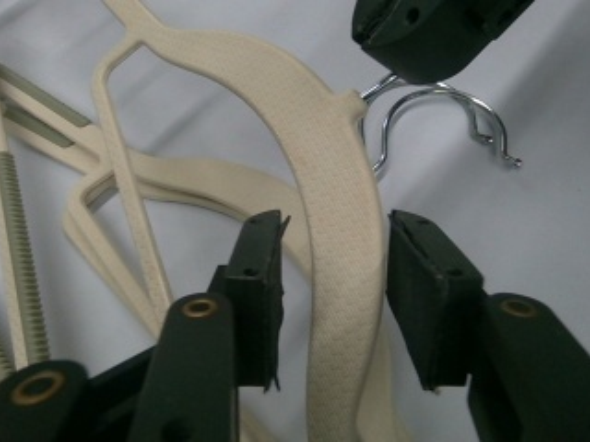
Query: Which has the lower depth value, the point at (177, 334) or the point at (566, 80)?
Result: the point at (177, 334)
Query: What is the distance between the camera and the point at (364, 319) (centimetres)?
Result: 8.6cm
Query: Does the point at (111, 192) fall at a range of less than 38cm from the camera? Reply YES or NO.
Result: YES
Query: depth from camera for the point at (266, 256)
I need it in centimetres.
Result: 8.1cm
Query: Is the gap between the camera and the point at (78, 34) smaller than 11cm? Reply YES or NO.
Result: NO
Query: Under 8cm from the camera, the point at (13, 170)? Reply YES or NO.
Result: NO
